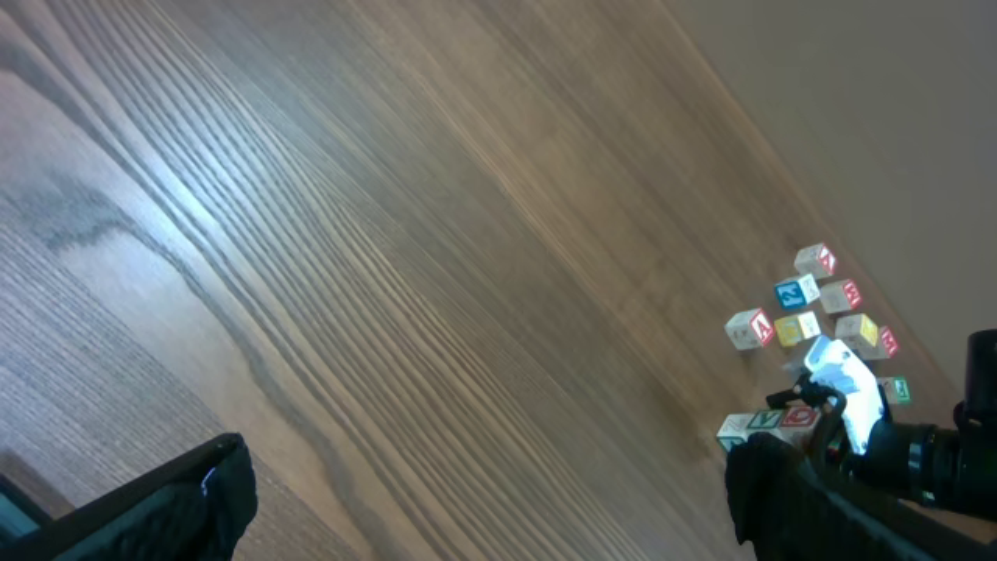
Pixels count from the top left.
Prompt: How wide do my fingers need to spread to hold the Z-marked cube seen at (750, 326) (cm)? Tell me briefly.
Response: roughly 4.1 cm

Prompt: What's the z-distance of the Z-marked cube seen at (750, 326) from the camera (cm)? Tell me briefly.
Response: 50.1 cm.

